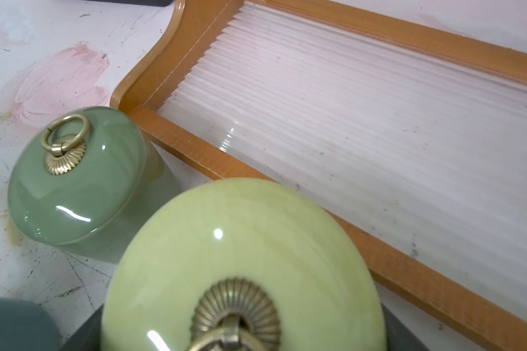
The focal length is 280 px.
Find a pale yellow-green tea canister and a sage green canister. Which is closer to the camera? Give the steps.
Pale yellow-green tea canister: pixel (241, 258), depth ≈ 7.9 cm
Sage green canister: pixel (81, 179), depth ≈ 13.4 cm
Depths: 7.9 < 13.4
Closer to the camera: pale yellow-green tea canister
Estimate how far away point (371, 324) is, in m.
0.073
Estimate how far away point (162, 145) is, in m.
0.214
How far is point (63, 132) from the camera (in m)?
0.148
